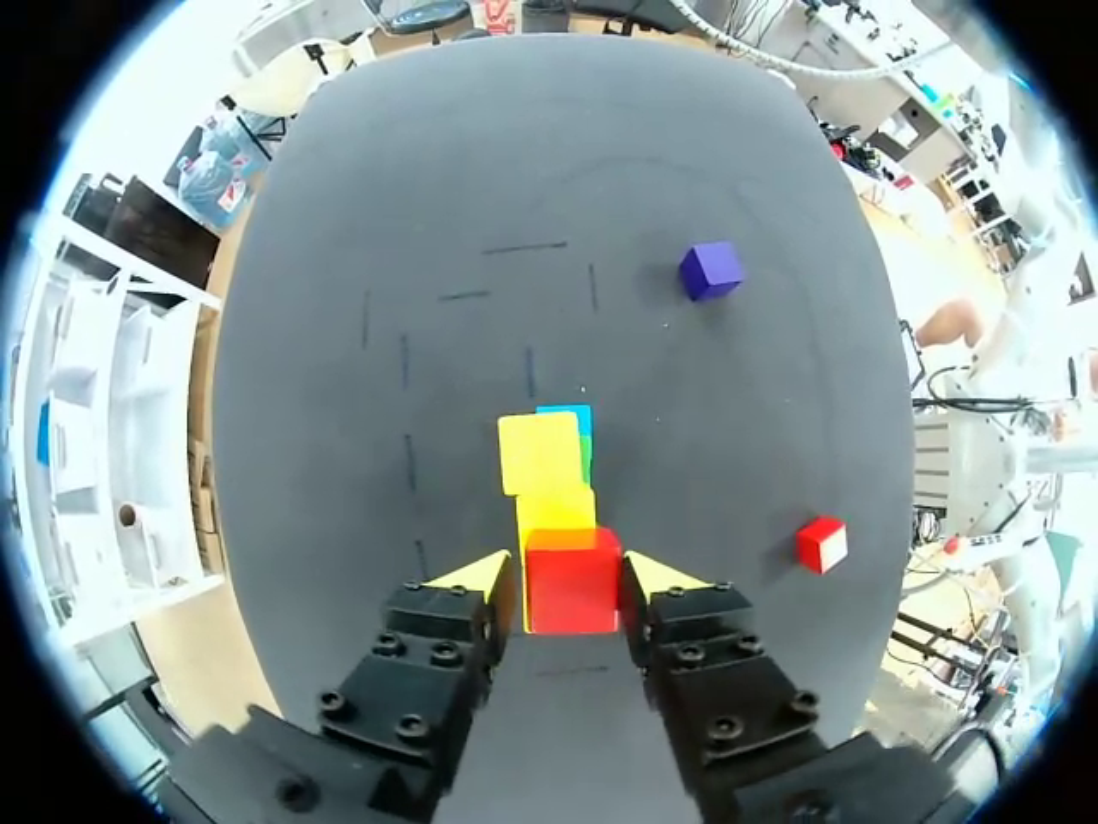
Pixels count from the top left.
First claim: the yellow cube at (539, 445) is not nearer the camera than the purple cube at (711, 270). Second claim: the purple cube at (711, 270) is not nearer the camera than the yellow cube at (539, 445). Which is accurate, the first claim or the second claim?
The second claim
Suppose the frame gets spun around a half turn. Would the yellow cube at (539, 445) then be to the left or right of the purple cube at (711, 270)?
Right
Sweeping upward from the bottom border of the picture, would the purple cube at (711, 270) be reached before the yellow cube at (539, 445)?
No
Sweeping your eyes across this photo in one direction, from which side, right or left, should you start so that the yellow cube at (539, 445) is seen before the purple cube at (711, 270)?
Left
